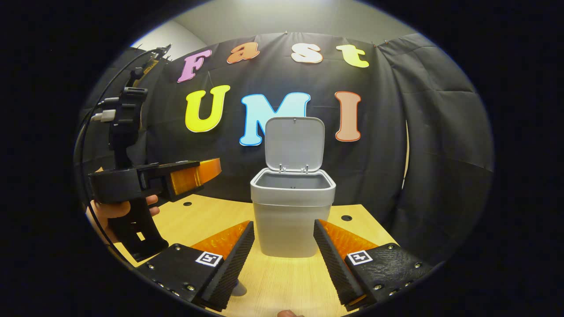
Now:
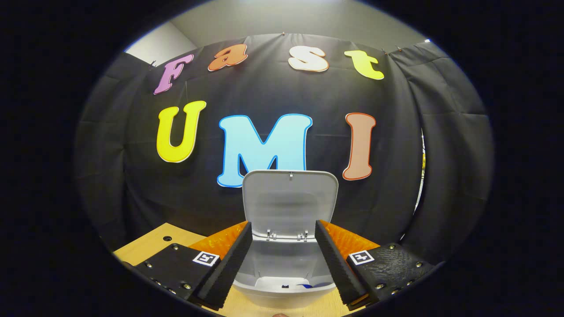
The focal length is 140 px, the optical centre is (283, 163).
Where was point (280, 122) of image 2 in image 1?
[287, 98]
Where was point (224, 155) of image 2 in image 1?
[245, 122]
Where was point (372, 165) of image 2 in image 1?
[360, 131]
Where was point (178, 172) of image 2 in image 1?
[204, 139]
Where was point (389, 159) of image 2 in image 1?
[375, 127]
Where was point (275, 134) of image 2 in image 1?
[283, 106]
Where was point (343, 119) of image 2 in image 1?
[333, 95]
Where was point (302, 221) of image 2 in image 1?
[303, 155]
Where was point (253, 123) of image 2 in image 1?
[267, 99]
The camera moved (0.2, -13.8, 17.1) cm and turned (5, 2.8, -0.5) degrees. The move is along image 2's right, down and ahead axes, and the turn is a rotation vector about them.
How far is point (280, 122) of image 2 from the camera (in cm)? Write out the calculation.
Same point in image 1: (287, 98)
Lens distortion: too large to triangulate
Depth by eye ~ 46.3 cm
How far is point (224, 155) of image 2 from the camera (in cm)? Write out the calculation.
Same point in image 1: (245, 122)
Lens distortion: too large to triangulate
Depth by eye ~ 47.8 cm
